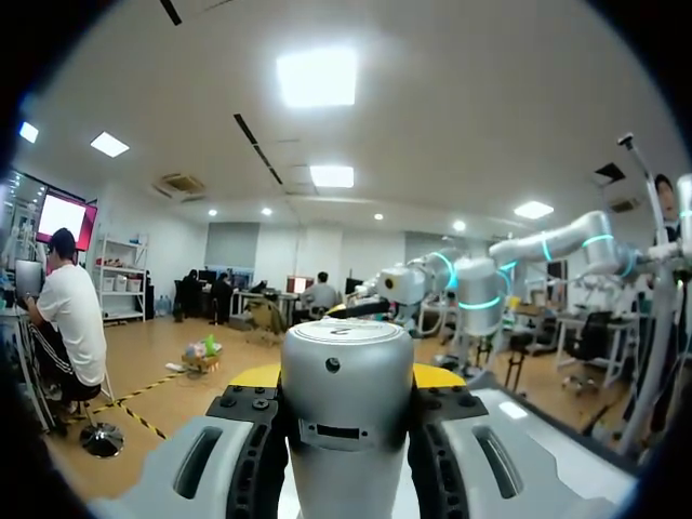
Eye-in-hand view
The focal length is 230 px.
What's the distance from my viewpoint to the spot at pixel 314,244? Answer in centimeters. 484.5 centimeters
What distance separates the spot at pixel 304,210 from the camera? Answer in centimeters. 444.2 centimeters
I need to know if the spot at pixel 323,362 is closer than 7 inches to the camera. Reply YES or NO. YES
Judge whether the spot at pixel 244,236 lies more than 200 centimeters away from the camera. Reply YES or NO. YES
